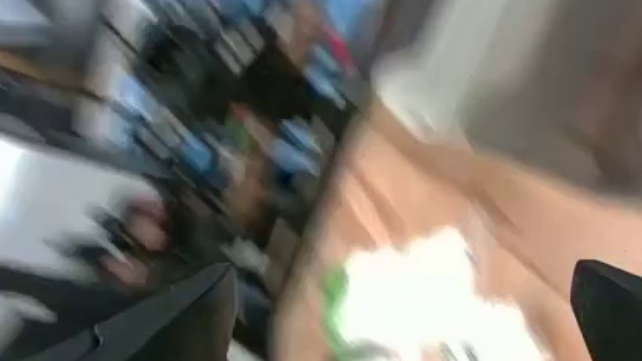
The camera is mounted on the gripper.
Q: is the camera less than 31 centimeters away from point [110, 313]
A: No
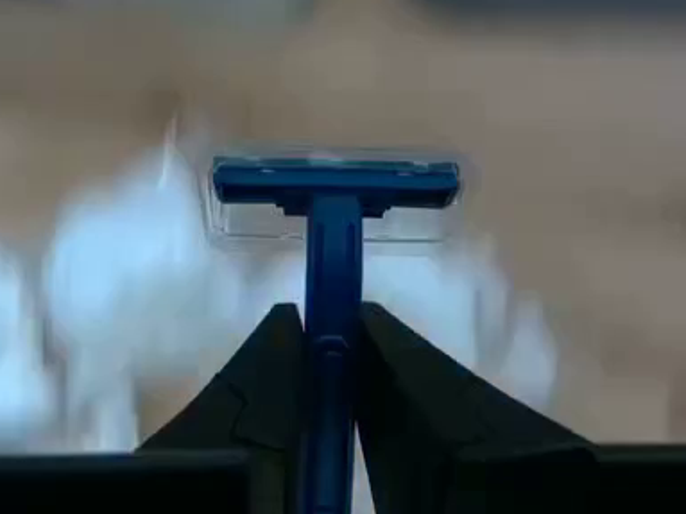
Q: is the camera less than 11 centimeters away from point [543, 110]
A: No
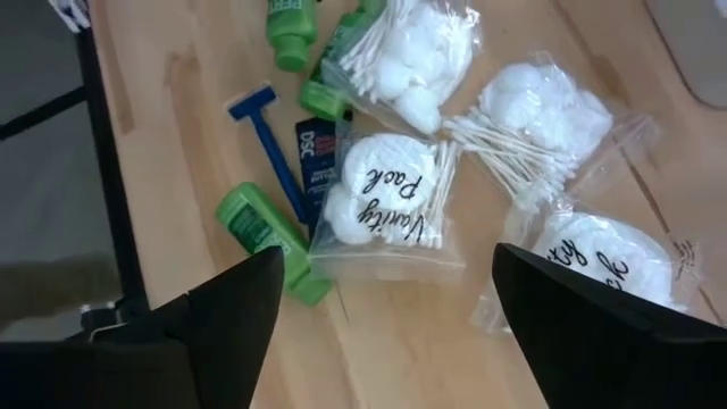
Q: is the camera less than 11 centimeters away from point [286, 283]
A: No
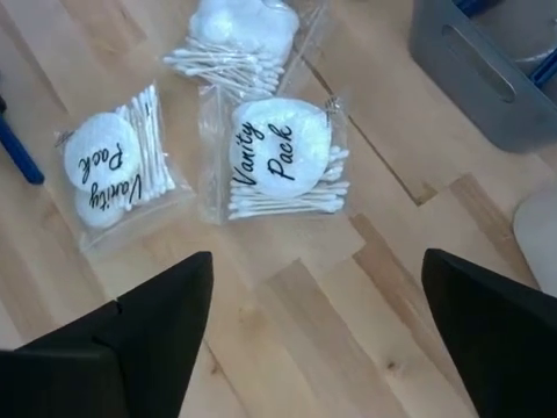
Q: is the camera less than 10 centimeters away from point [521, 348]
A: Yes
